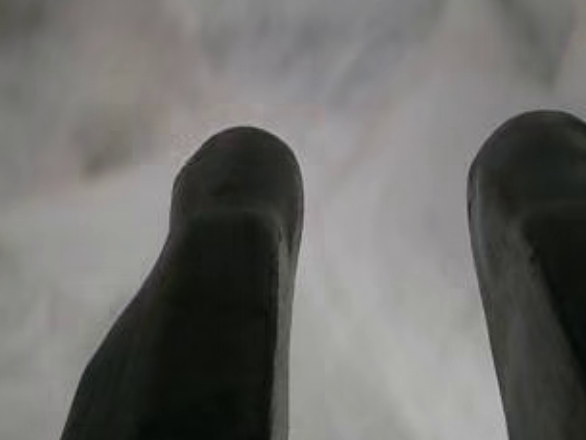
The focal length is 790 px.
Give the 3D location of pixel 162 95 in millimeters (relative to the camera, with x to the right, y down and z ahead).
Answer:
(-108, -103, 650)

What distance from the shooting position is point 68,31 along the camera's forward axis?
656mm

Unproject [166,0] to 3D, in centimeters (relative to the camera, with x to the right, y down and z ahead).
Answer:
(-10.3, -17.7, 62.9)

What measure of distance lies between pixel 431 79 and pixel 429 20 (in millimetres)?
46

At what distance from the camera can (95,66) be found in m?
0.66

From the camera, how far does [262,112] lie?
24.90 inches

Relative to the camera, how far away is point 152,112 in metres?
0.66

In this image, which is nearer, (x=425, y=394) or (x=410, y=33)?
(x=410, y=33)

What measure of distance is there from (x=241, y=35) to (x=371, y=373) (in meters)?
0.29

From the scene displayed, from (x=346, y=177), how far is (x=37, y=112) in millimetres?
274

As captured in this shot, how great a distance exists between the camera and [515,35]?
0.57 metres

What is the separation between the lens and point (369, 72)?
604 mm

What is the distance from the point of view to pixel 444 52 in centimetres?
58.7

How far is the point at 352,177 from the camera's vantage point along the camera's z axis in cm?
62.7

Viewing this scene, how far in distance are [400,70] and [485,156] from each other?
0.51 metres

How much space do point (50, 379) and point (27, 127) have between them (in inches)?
9.18

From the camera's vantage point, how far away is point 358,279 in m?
0.65

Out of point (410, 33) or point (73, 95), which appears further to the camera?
point (73, 95)

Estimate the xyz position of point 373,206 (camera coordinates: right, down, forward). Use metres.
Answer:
(0.065, -0.011, 0.628)

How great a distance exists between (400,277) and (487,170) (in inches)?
21.47
